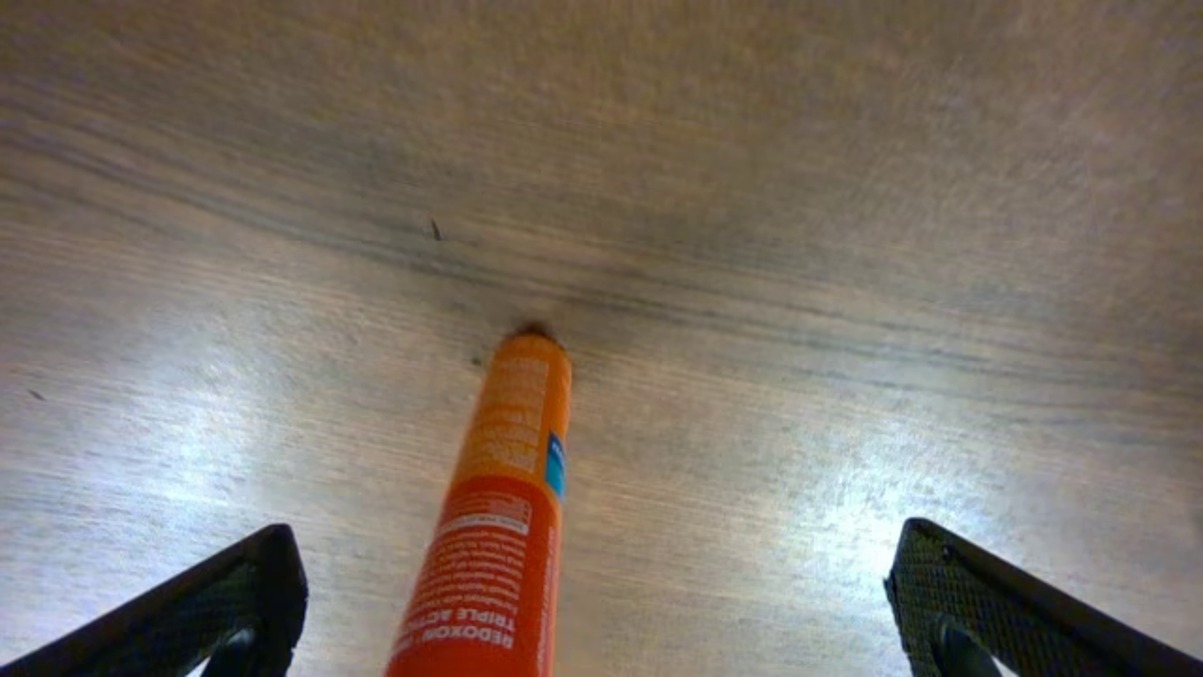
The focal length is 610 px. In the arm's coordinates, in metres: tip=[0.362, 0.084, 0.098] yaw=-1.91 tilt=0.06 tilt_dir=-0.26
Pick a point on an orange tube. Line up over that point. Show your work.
Orange tube: at (478, 627)
Spot straight below the gripper: (603, 317)
Gap right in the picture ≈ -0.019 m
Gap up in the picture ≈ -0.012 m
Picture right, in the arm's axes = (cos(yaw), sin(yaw)) = (cos(-1.91), sin(-1.91)) = (-0.333, -0.943)
Picture up, in the arm's axes = (-sin(yaw), cos(yaw)) = (0.943, -0.333)
Move = gap right * picture right + gap up * picture up = -0.019 * (-0.333, -0.943) + (-0.012) * (0.943, -0.333) = (-0.005, 0.022) m
Goal = tip + move = (0.362, 0.084) + (-0.005, 0.022) = (0.357, 0.106) m
Length of the move = sqrt((-0.005)^2 + 0.022^2) = 0.023 m
Lined up to begin with (within 0.02 m)? 0.023 >= 0.02, so no
